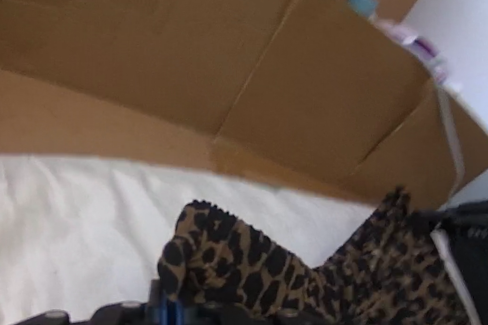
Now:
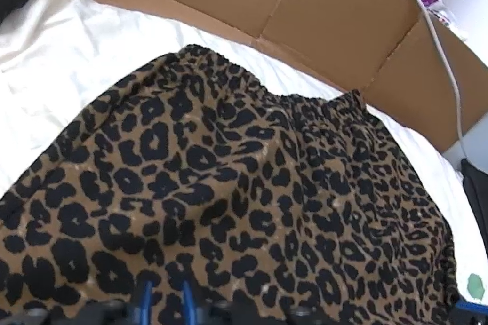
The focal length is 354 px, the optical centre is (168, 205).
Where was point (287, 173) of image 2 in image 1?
out of view
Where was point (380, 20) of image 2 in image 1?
[380, 99]
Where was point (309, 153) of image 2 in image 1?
out of view
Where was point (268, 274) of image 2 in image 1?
out of view
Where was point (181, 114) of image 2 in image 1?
out of view
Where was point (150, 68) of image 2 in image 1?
out of view
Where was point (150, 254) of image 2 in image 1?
out of view
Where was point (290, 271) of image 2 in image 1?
out of view
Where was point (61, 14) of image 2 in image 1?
out of view
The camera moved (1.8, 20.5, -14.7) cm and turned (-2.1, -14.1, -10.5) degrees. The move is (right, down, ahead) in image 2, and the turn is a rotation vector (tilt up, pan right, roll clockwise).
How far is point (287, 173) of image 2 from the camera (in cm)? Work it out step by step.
In image 1: out of view, so can't triangulate
Depth ≈ 32.1 cm
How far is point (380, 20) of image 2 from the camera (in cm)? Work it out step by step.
In image 1: (380, 99)
Lens distortion: too large to triangulate
Depth ≈ 41.9 cm
